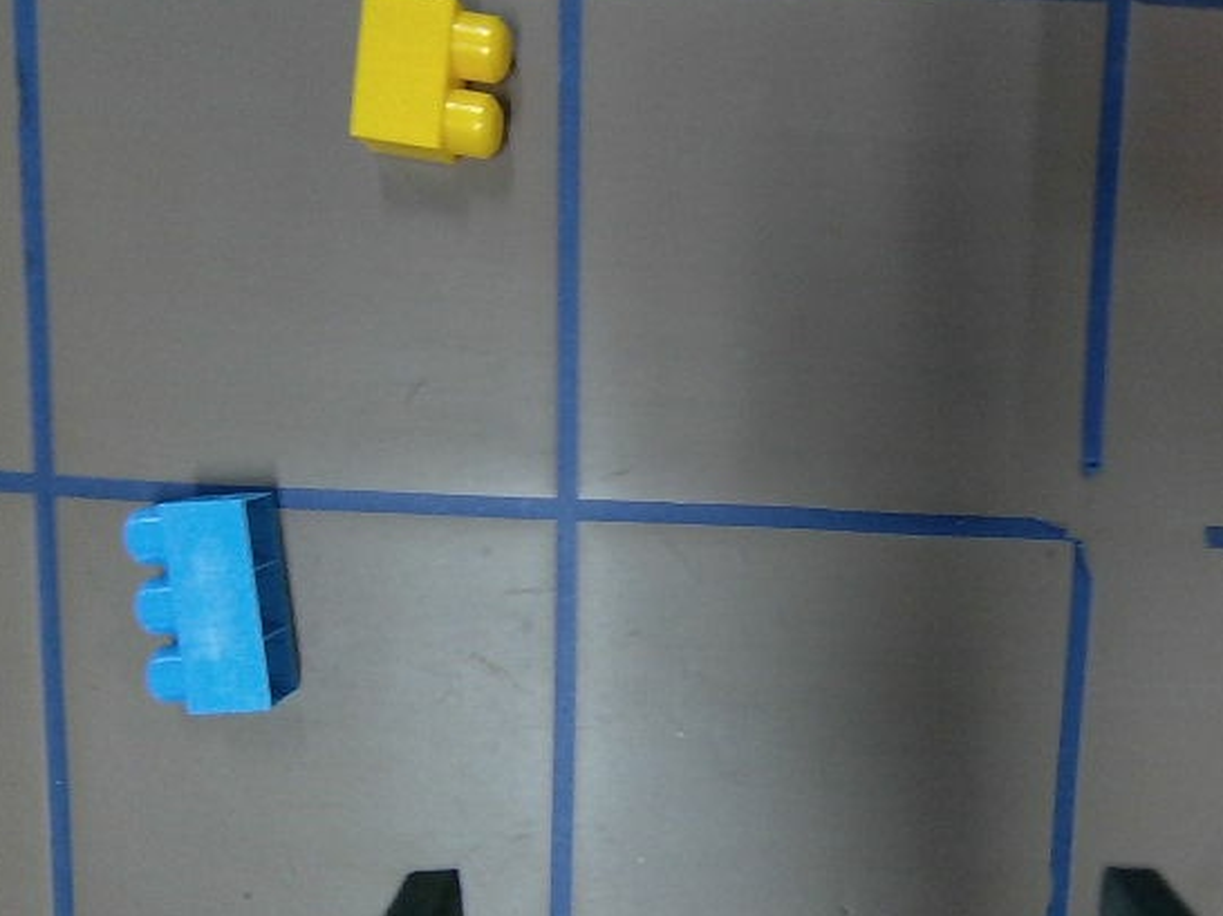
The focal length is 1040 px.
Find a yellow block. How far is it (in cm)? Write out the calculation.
Location: (419, 43)
Edges: (356, 65), (496, 82)
Size in the image = √((496 − 356)² + (82 − 65)²) = 141 px
True size ≈ 5.7 cm
Distance from the camera = focal length × true size ÷ size in the image = 1040 × 5.7 ÷ 141 = 42.0 cm
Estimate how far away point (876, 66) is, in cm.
45.8
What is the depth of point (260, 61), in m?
0.456
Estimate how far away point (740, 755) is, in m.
0.493
